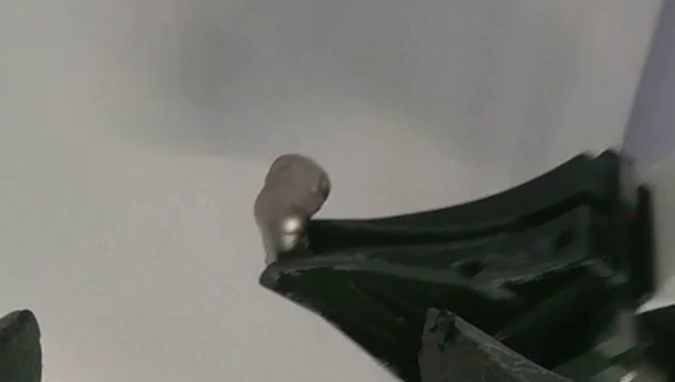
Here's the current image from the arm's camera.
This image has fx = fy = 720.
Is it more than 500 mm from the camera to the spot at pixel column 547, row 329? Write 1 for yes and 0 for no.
0
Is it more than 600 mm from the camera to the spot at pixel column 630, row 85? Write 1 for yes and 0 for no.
1
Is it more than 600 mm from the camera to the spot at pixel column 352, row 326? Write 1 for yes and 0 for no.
0
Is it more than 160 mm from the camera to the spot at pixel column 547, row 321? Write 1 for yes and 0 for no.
1
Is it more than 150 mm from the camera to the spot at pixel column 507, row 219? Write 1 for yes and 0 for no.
1
